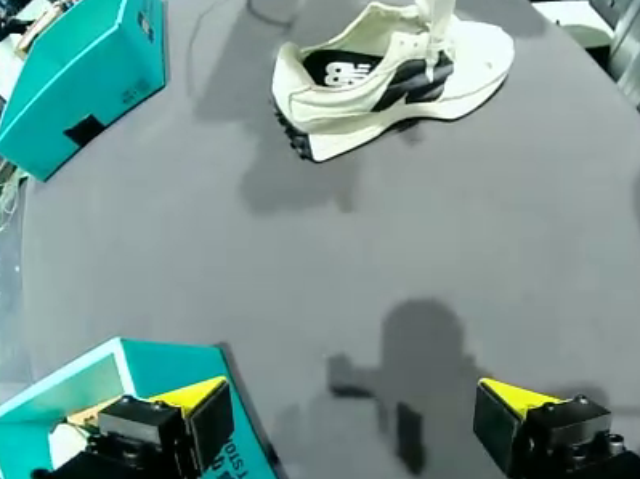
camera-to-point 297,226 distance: 333 millimeters
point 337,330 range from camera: 294 millimeters
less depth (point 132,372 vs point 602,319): Point 132,372
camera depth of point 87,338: 347 millimeters
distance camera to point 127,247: 372 millimeters
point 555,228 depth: 280 millimeters
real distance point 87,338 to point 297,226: 311 millimeters
